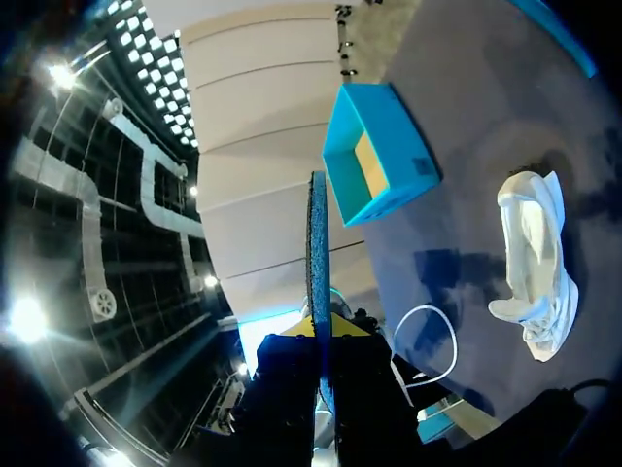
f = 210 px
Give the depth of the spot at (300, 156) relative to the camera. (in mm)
Approx. 1904mm.
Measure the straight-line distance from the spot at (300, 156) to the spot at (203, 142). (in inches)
Approx. 44.3in.
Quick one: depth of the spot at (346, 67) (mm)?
Approx. 1795mm.
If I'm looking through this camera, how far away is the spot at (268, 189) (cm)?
Approx. 174.9cm.
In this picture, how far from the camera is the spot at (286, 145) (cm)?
Approx. 194.3cm.
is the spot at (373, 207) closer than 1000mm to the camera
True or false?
True.
